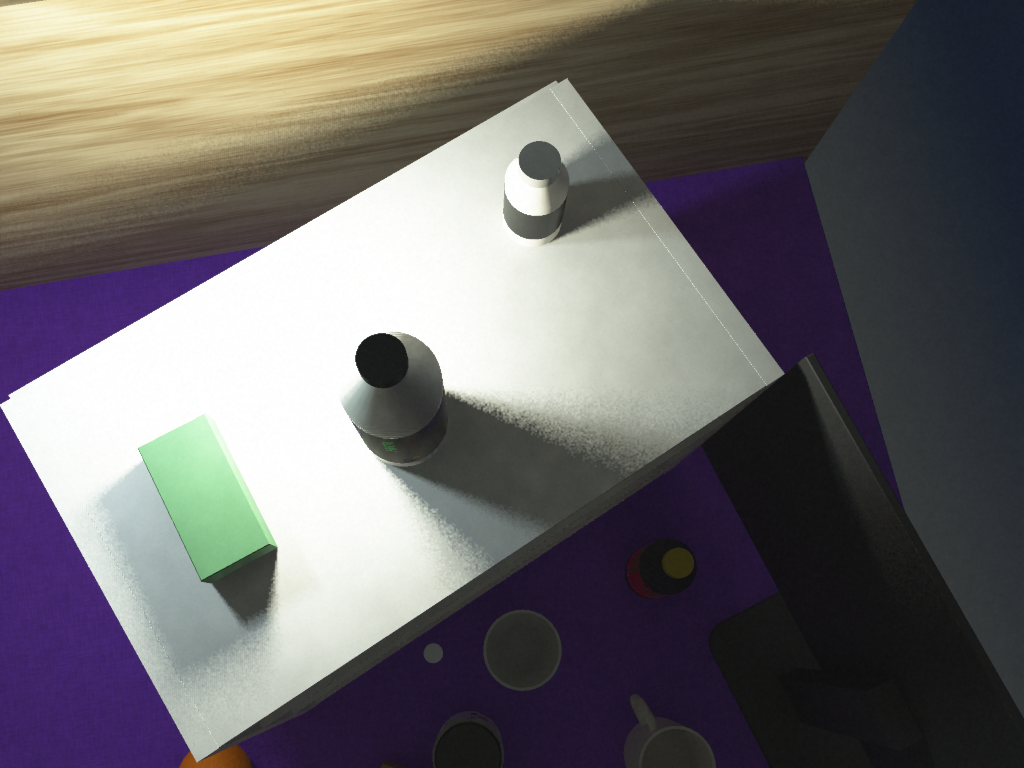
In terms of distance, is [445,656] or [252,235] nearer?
[445,656]

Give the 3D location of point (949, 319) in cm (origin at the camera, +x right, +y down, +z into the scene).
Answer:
(86.3, -12.7, 195.1)

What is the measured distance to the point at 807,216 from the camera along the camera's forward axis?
128.3 cm

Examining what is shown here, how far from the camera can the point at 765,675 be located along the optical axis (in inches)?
44.53

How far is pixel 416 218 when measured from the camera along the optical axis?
78.8cm

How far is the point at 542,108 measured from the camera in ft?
2.68

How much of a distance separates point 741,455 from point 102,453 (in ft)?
1.96

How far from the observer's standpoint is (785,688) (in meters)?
1.12

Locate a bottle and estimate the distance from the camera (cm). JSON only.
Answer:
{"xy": [394, 397], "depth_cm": 59.3}

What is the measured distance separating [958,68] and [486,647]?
1709mm

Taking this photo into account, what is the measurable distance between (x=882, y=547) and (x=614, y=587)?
1.426ft

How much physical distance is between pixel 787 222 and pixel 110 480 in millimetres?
899

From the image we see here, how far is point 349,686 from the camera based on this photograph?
1.12m

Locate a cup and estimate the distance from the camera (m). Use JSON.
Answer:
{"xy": [522, 650], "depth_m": 1.135}

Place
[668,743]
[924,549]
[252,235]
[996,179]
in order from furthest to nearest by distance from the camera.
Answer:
1. [996,179]
2. [252,235]
3. [668,743]
4. [924,549]

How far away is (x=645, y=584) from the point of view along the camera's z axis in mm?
1055

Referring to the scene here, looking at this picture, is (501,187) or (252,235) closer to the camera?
(501,187)

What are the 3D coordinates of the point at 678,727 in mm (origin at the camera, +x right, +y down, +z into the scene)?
(172, 354, 1020)

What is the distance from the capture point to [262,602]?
2.337 feet
